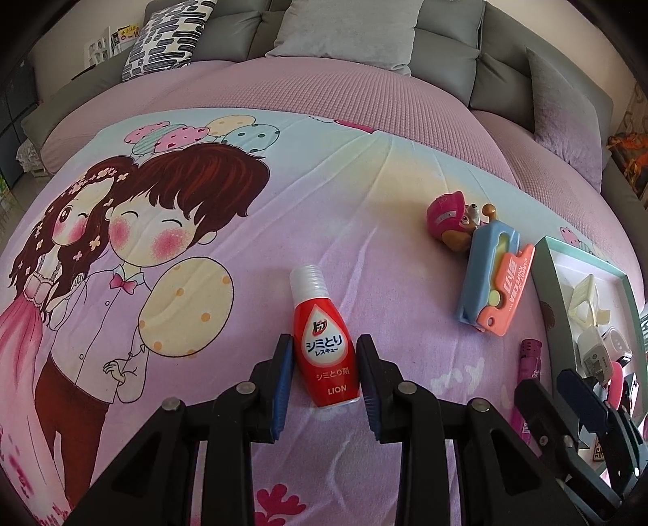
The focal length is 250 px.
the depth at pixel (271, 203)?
Depth: 6.7 in.
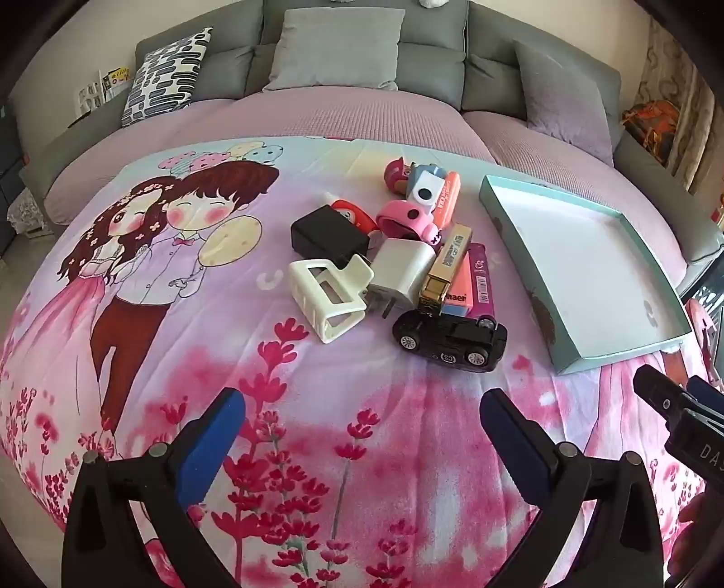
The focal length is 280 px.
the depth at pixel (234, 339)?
Depth: 7.0 in.
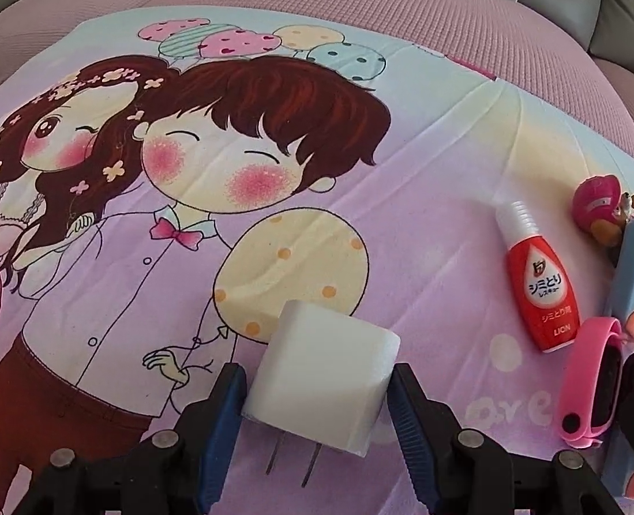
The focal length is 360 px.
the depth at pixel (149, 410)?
Depth: 4.4 in.
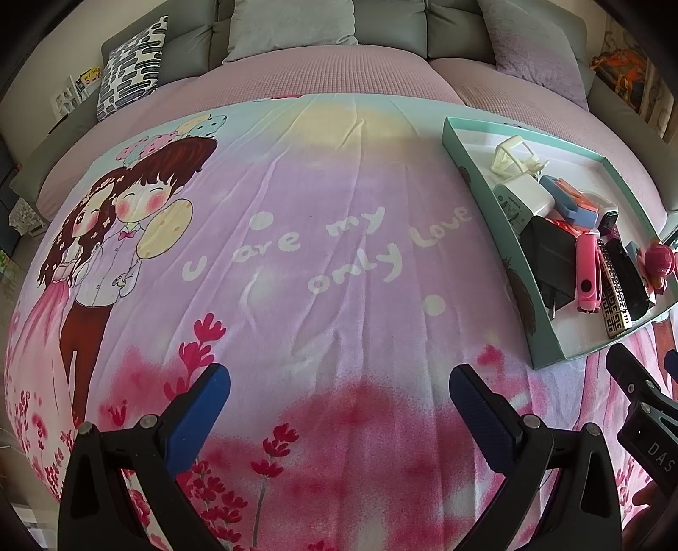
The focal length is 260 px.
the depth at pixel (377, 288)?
Depth: 6.1 in.
